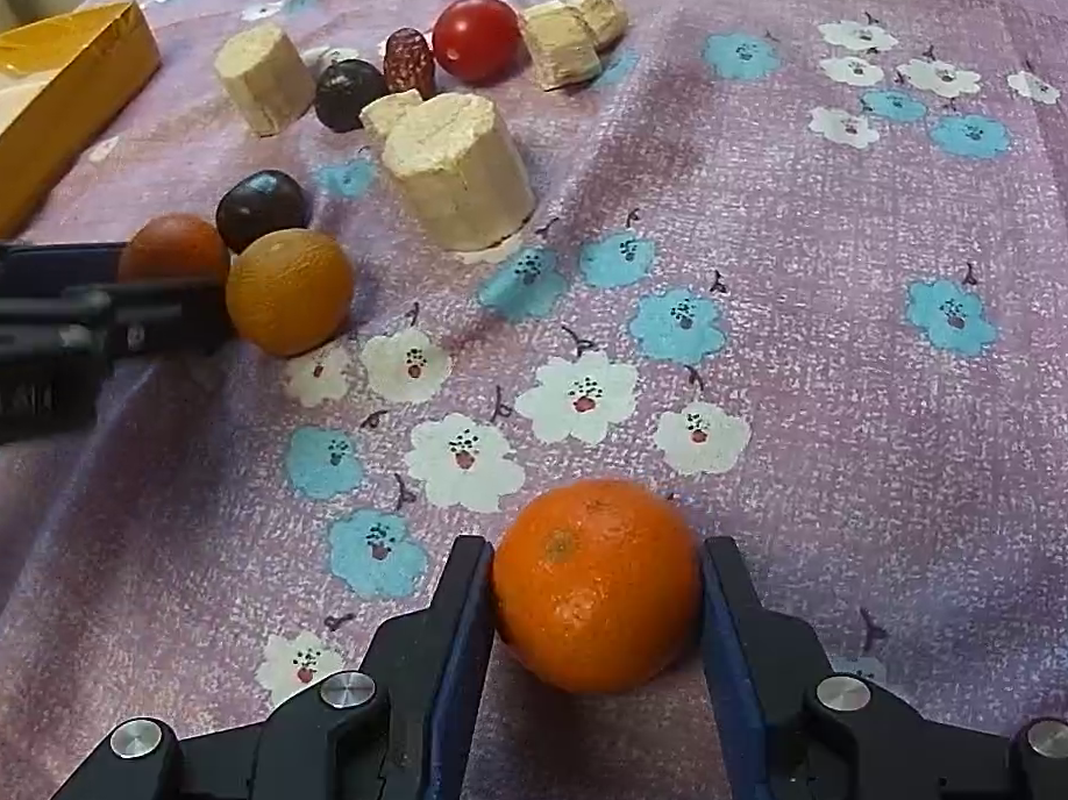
From the viewpoint of this photo, the small orange near x=593, y=569 is 100 millimeters away.
distance from the red fruit near x=477, y=33 to the small orange near x=593, y=569 is roughly 179 millimeters
The red fruit near x=477, y=33 lies at roughly 209 millimeters from the camera.
The small orange near x=593, y=569 is approximately 31 millimeters in width.
